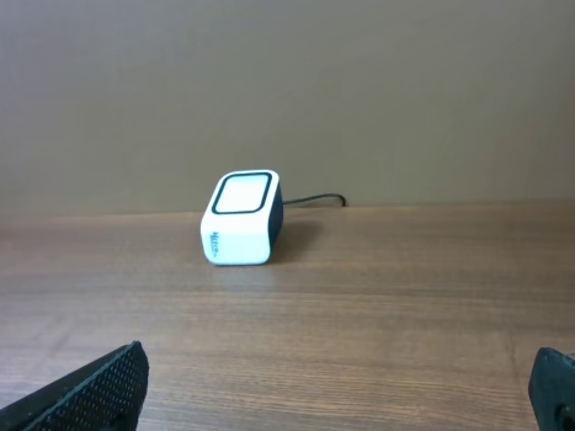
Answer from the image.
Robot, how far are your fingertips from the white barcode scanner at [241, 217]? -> Approximately 16.7 inches
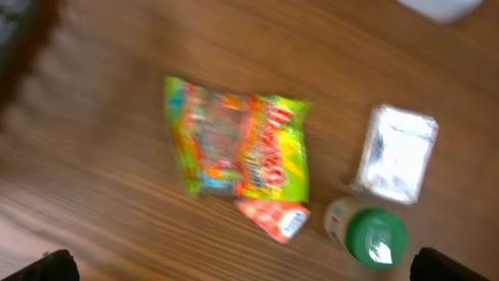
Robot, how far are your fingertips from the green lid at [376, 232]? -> Approximately 11.6 inches
